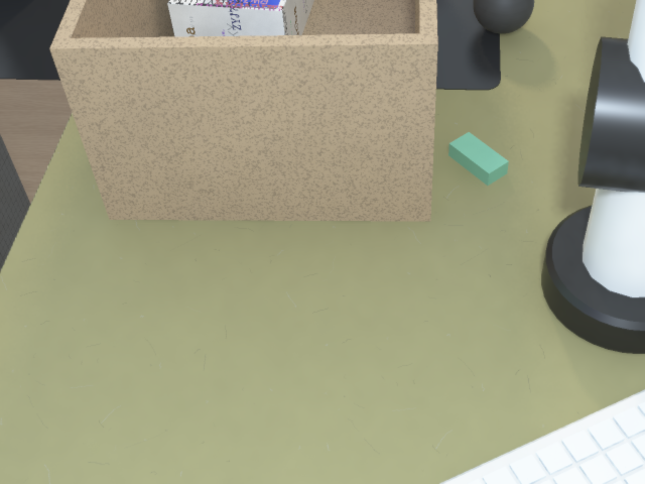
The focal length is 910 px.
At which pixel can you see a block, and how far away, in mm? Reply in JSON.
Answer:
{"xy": [478, 158], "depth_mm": 745}

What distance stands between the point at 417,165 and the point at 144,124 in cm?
20.2

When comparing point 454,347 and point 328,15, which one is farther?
point 328,15

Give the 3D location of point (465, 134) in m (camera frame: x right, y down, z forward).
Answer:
(0.120, -0.090, 0.765)

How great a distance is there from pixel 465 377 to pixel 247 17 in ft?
1.261

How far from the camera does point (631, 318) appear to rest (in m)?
0.606

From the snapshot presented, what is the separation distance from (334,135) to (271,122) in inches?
1.81

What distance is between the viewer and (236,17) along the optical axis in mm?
815

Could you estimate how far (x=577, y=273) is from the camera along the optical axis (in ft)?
2.079

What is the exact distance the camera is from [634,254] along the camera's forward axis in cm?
58.8

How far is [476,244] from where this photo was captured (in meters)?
0.703

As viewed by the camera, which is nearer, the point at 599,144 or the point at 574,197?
the point at 599,144

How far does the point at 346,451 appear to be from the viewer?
594mm

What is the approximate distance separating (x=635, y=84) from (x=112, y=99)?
1.153ft

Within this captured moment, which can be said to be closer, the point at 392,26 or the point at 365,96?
the point at 365,96

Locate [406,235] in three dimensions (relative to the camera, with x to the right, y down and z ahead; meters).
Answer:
(0.066, -0.005, 0.714)

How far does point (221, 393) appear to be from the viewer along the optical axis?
62.8 cm

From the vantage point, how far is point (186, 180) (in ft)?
2.308
